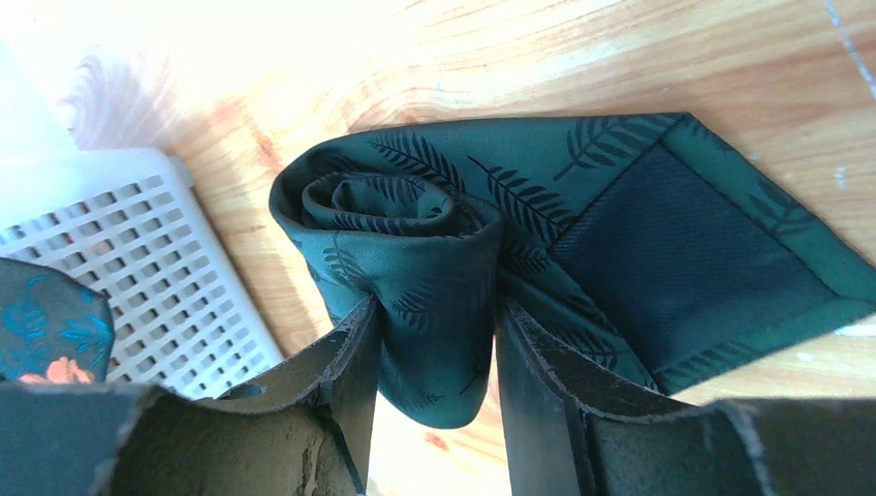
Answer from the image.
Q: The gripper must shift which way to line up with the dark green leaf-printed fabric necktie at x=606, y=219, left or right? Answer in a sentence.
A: For the dark green leaf-printed fabric necktie at x=606, y=219, it's right.
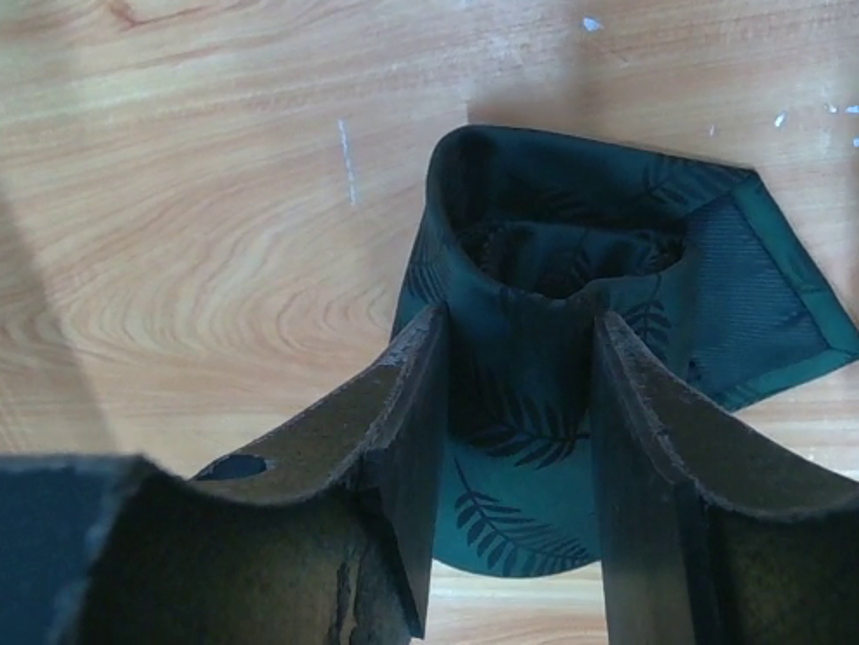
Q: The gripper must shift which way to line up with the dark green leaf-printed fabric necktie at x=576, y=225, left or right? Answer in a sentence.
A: For the dark green leaf-printed fabric necktie at x=576, y=225, it's right.
